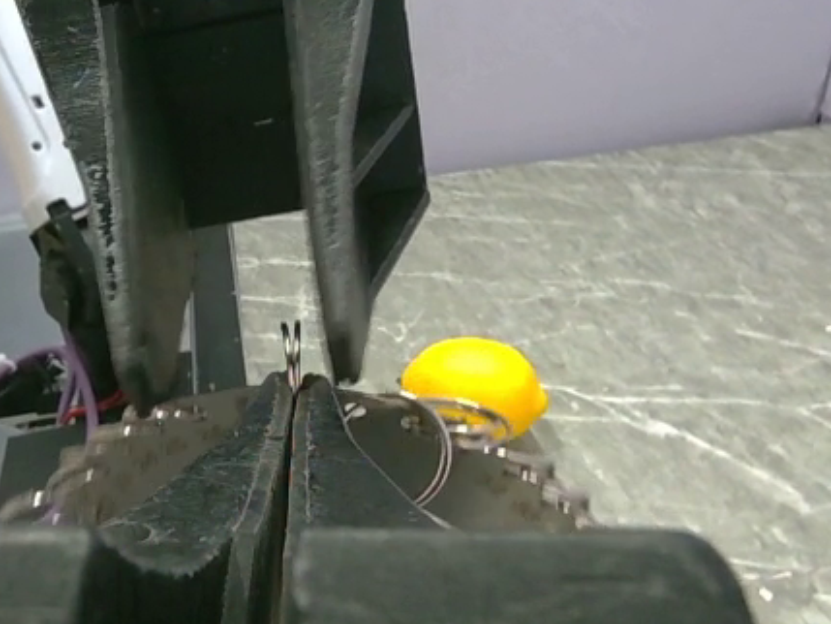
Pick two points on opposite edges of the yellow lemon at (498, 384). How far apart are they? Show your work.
Actual size ≈ 8.3 cm
Edge pixels: (421, 354), (547, 404)
Apparent size = √((547 - 421)² + (404 - 354)²) = 136 px
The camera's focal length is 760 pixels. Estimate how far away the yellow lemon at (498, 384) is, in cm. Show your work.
Depth = focal length · actual size / apparent size = 760 · 8.3 / 136 = 46.4 cm
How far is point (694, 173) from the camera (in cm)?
77.2
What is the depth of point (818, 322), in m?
0.57
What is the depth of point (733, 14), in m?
0.80
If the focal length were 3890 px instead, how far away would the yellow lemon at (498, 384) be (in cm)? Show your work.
Depth = focal length · actual size / apparent size = 3890 · 8.3 / 136 = 237.4 cm
